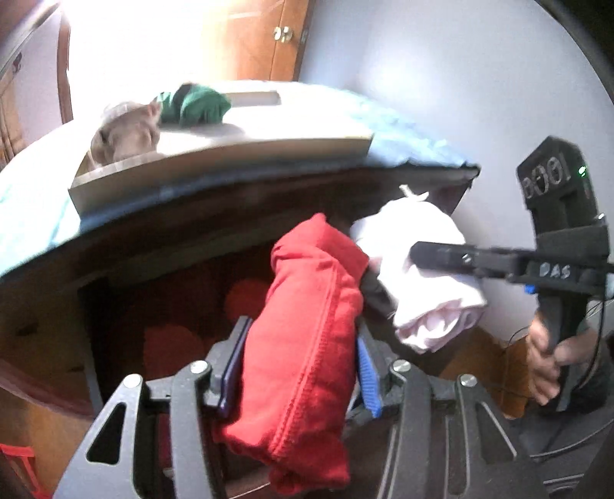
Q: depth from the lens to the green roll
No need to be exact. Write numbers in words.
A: twenty-three centimetres
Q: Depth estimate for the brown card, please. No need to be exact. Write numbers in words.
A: not visible
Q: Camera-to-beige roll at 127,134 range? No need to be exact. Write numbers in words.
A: sixteen centimetres
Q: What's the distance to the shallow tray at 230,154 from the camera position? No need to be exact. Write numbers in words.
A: seventeen centimetres
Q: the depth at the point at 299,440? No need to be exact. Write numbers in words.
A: six centimetres
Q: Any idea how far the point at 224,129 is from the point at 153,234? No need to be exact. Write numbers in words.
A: seventeen centimetres
